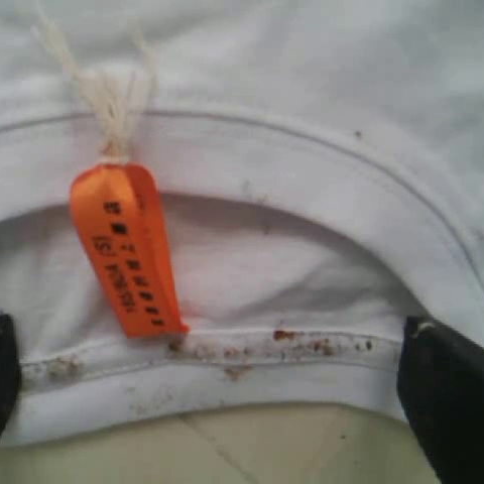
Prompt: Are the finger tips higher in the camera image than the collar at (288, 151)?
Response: no

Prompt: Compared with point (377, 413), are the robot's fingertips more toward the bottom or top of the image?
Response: top

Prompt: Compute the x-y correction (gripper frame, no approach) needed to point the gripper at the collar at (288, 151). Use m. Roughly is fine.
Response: 0.02 metres to the right, then 0.05 metres up

